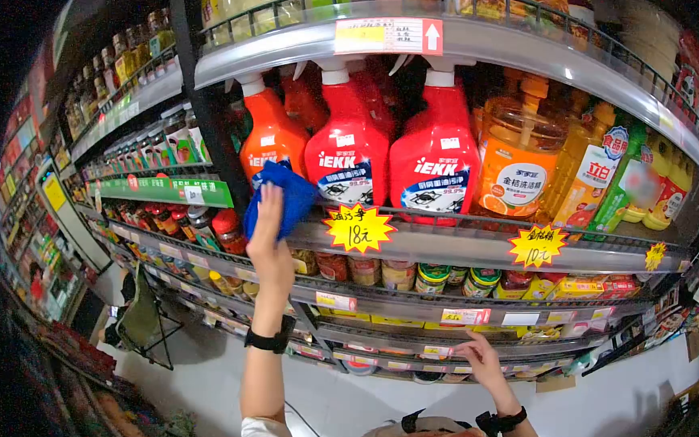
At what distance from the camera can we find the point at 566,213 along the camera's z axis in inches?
10.07

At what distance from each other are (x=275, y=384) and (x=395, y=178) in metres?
0.355

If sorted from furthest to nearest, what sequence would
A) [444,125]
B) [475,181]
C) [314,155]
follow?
[314,155]
[475,181]
[444,125]

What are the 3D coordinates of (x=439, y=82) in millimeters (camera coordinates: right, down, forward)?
(97, -152, 231)

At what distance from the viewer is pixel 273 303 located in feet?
1.046

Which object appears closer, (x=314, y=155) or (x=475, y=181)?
(x=475, y=181)

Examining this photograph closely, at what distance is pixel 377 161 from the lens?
311mm

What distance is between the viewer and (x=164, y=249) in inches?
25.12

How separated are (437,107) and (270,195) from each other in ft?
0.816

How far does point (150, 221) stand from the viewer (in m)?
0.634

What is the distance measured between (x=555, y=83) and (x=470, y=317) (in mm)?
471

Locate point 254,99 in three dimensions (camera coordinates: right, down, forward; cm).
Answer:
(-13.5, -16.4, 29.7)

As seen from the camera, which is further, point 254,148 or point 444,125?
point 254,148

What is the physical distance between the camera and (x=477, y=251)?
342 mm

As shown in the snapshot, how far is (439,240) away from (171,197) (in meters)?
0.514

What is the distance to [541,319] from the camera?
0.413 m

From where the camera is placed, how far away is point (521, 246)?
0.979 feet

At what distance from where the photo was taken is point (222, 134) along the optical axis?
0.327 metres

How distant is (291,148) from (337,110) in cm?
8.9

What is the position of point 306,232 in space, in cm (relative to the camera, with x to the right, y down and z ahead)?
(-6.8, 2.2, 38.5)

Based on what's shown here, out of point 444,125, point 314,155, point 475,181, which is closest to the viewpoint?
point 444,125

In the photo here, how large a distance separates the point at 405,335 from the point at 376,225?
47.7 cm
